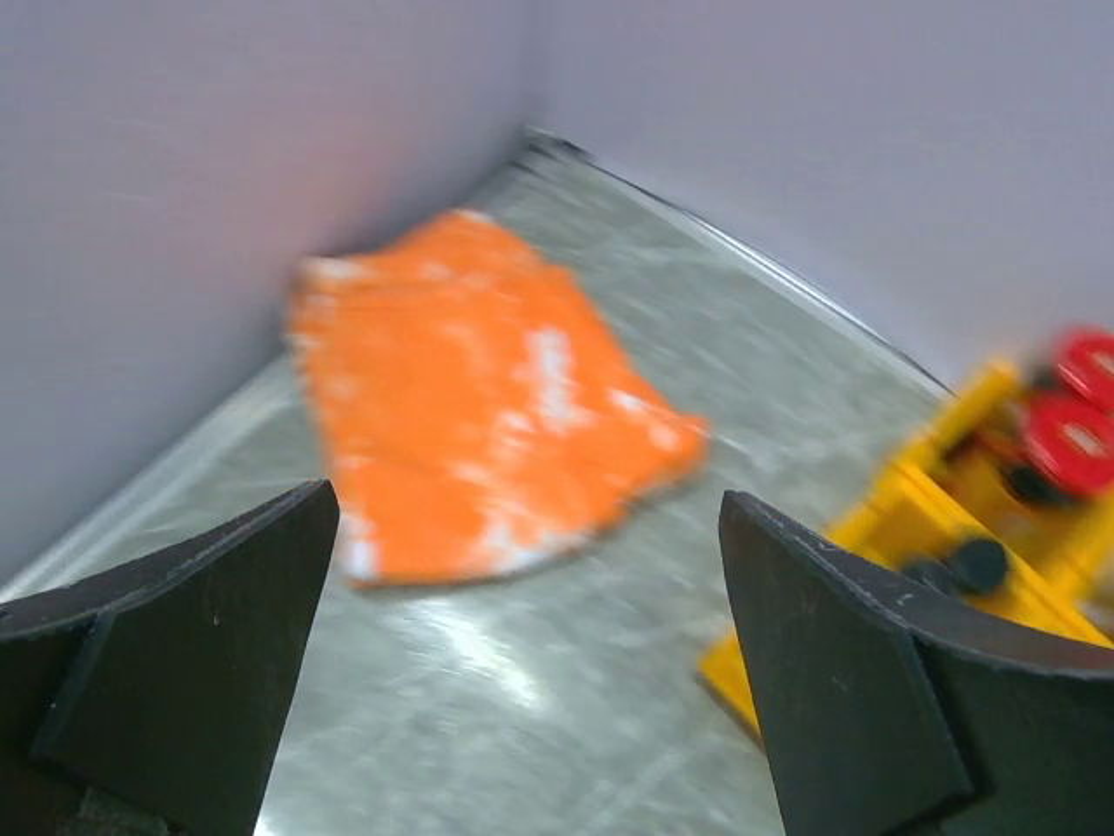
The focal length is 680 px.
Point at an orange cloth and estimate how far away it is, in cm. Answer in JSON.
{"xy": [489, 422], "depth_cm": 49.8}
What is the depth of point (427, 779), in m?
0.418
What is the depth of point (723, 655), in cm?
42.3
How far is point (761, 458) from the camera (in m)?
0.535
